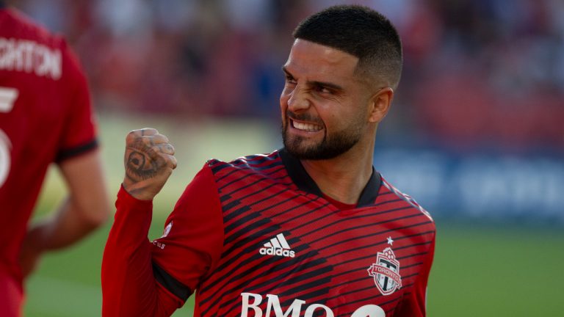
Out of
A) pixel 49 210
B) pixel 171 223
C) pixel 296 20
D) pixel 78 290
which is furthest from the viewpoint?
pixel 296 20

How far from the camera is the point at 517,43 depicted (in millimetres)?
28375

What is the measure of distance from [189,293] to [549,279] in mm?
14535

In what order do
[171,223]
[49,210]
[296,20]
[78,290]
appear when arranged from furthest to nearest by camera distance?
[296,20] > [49,210] > [78,290] > [171,223]

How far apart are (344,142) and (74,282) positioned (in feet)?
39.8

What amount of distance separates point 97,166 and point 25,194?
65 centimetres

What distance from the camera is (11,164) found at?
263 inches

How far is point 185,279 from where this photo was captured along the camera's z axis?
19.8ft

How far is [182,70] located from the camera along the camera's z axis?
92.9 ft

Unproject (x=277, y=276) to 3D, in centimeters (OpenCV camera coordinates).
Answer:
(-2, 40, 625)

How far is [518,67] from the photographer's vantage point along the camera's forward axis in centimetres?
2733

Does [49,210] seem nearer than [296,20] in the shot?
Yes

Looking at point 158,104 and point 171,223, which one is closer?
point 171,223

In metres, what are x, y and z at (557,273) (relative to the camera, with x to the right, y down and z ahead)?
(3.09, 1.29, 20.78)

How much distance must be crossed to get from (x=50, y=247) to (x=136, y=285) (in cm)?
210

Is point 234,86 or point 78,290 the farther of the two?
point 234,86

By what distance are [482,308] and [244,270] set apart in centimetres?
1175

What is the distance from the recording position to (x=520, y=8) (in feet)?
95.5

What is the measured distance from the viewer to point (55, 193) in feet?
83.3

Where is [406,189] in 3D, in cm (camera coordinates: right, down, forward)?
(172, 43, 2547)

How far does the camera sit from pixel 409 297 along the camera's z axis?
6.77 metres

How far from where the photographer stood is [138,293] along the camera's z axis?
18.8ft

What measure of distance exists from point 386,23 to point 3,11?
56.3 inches
